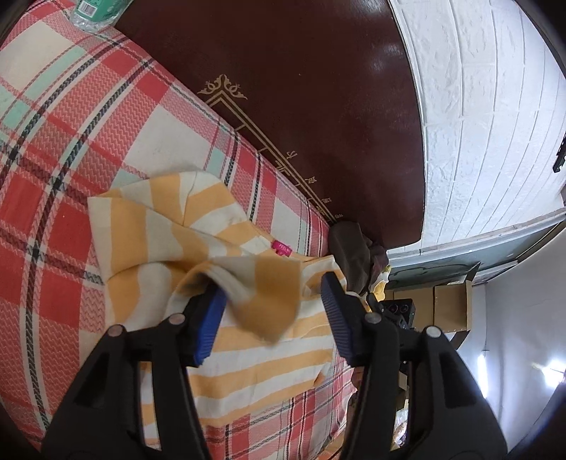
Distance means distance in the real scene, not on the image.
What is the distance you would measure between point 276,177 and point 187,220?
0.180 m

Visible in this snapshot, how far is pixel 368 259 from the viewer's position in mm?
433

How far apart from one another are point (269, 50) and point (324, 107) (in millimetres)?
101

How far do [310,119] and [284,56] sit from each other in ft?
0.308

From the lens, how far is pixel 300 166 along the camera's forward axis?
33.8 centimetres

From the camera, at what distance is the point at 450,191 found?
0.390 meters

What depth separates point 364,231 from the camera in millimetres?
524

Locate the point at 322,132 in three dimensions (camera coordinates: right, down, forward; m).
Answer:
(0.063, -0.124, 0.275)

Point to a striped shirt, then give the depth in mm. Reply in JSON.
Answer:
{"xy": [212, 247], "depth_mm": 158}

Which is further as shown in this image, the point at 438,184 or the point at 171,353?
the point at 438,184

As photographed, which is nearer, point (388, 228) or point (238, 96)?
point (238, 96)

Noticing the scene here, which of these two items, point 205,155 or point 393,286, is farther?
point 393,286

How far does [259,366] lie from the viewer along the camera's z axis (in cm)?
19.1

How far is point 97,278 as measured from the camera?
104 millimetres

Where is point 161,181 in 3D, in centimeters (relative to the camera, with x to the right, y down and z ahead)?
(-8.7, -3.2, 14.7)

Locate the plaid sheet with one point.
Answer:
(71,141)

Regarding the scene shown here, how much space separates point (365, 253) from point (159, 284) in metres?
0.412

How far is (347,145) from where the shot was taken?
11.49 inches

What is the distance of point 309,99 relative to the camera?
230 mm
